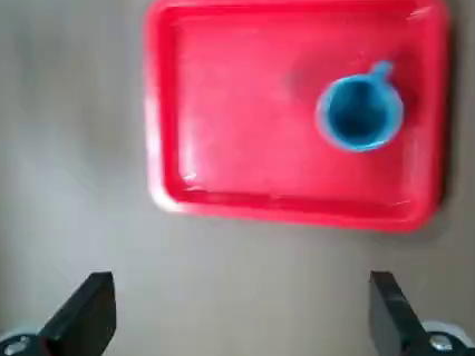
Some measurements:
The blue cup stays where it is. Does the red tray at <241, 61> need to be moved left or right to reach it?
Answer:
right
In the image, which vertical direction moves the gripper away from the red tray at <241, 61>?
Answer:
down
